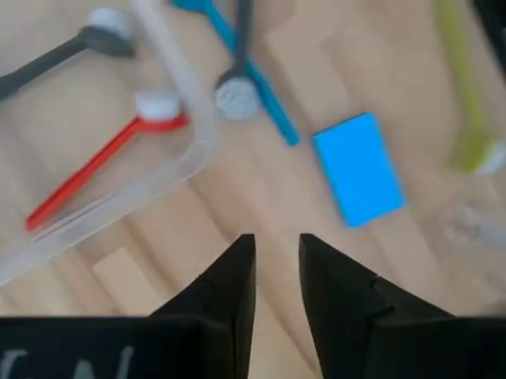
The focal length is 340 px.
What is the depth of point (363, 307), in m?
0.062
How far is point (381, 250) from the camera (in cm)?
37.2
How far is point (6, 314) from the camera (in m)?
0.357
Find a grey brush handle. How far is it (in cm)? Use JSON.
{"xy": [5, 85], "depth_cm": 32.0}
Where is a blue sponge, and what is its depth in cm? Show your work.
Position in the image: (349, 146)
Edges: (341, 123), (378, 216)
Span in the image = sqrt((378 - 341)**2 + (216 - 123)**2) = 100 px
Actual span ~ 10.3 cm
Distance = focal length * actual span / span in the image = 340 * 10.3 / 100 = 35.0 cm
